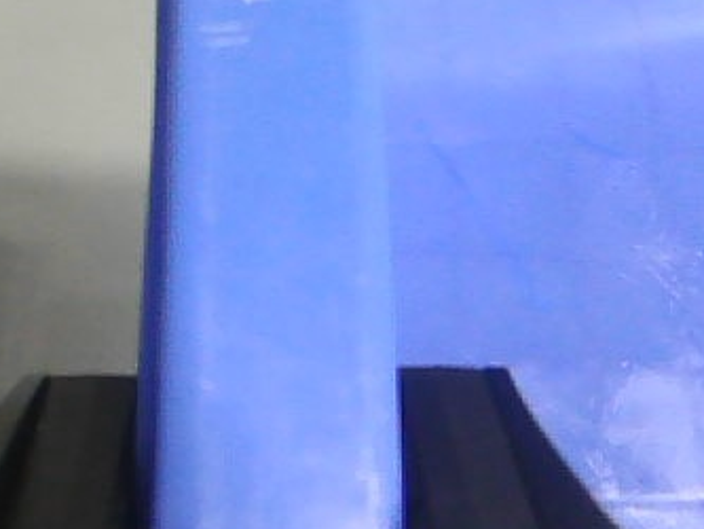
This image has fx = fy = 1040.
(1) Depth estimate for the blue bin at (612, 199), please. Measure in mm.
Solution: about 310 mm
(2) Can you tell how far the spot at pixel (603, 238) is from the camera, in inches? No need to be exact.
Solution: about 12 in
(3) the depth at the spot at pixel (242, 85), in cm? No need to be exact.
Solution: about 10 cm
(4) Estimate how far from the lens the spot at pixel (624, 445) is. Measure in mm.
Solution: about 293 mm
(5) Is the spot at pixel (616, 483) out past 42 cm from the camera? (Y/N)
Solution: N
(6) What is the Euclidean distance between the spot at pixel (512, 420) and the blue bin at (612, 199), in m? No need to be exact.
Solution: about 0.22 m
